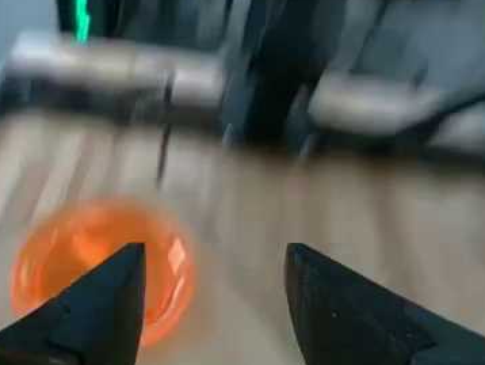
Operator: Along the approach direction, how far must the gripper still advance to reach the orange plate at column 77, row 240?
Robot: 278 mm.
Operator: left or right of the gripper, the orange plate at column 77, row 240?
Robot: Left.
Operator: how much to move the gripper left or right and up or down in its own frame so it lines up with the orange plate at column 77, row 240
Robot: 111 mm to the left and 135 mm down.
